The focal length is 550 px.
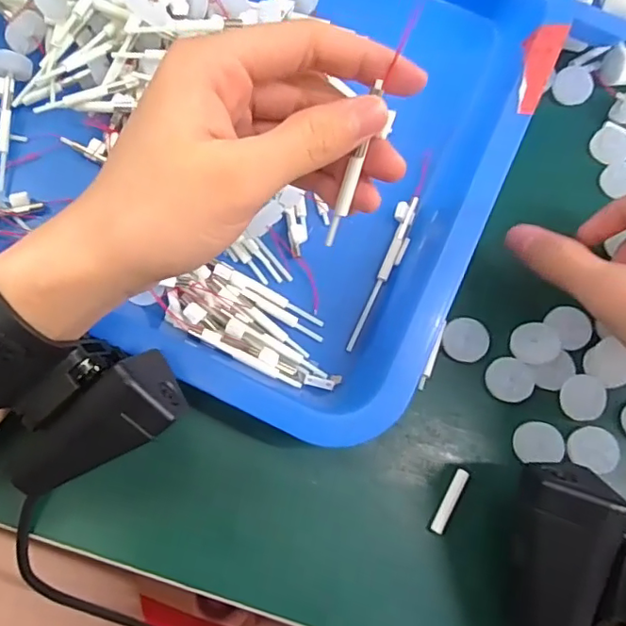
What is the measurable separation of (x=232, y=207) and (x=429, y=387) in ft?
0.498

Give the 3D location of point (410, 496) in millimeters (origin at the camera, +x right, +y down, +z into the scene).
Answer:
(42, 83, 261)

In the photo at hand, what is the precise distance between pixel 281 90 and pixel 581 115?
0.219m

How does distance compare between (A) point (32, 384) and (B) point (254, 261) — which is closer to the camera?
(A) point (32, 384)

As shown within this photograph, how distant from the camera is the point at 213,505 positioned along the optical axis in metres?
0.245

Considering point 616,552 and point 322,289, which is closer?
point 616,552

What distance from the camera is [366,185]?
205 mm

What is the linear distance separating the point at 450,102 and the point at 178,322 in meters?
0.181

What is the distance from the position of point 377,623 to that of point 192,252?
7.39 inches

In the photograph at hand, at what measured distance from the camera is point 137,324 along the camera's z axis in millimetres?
247

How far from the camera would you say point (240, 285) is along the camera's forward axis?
26.2 cm

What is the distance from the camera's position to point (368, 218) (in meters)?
0.279

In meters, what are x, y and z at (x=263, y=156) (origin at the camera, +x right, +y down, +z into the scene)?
(-0.017, -0.049, 0.169)

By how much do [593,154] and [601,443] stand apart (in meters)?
0.161

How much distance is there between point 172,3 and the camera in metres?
0.262

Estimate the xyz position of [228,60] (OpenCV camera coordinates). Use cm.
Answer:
(-2.8, -7.9, 16.8)

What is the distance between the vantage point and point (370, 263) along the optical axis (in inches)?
10.92

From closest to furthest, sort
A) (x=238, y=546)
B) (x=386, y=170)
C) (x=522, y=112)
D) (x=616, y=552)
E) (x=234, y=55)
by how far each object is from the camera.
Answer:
(x=234, y=55)
(x=386, y=170)
(x=616, y=552)
(x=238, y=546)
(x=522, y=112)

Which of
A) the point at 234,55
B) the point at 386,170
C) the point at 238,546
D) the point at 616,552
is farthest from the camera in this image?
the point at 238,546

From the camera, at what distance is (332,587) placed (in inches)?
9.79

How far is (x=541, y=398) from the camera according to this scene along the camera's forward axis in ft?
0.937

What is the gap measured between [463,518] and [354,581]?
5.7cm

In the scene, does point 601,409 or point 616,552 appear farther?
point 601,409
